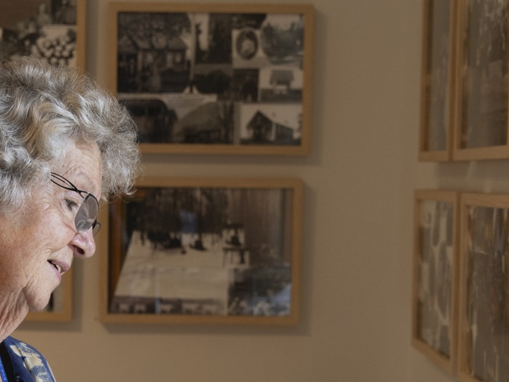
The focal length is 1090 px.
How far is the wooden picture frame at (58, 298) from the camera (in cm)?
318.8
